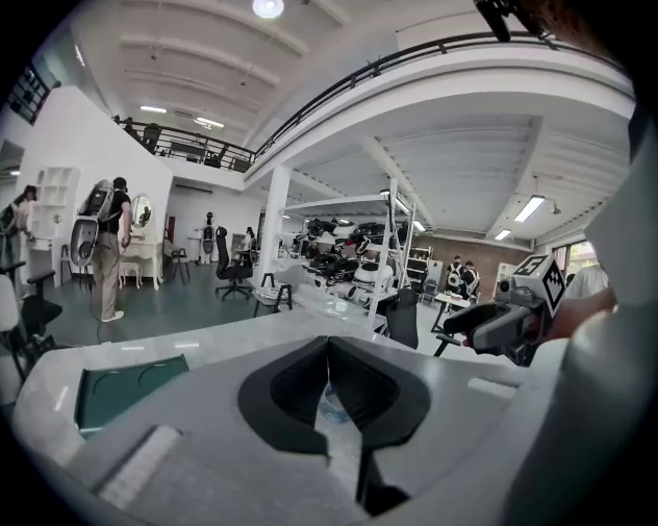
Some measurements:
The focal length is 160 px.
How far back from the lens is pixel (203,233) in m? Roughly is fine.
It's about 4.2 m away.
What is the distance between the camera and pixel (181,294) in m? Roughly is fine.
Estimated at 2.1 m.
farther from camera: pixel (463,250) or pixel (373,151)?
Pixel (463,250) is the farther one.
So how far away from us is pixel (212,306) in this picture in m? Roughly is fine.
The camera is 2.0 m from pixel (212,306).
Depth of pixel (429,135) from the viewer in m? Roughly is fine.
Close to 1.5 m.
What's the distance between pixel (181,294) and pixel (373,151) in m? Roughly is fine.
About 3.7 m apart.
Find the depth of pixel (356,312). Use m. Roughly is fine.
Roughly 1.9 m from the viewpoint.
